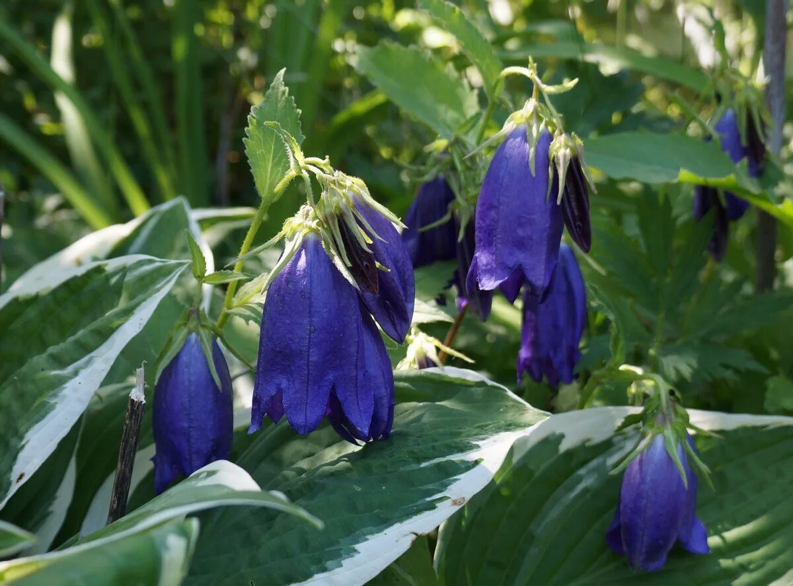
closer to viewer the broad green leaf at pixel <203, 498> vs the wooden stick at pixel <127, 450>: The broad green leaf
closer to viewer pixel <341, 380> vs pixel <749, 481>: Pixel <341, 380>
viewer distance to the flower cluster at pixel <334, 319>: 32.9cm
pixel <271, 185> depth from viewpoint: 34.3cm
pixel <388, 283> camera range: 33.4cm
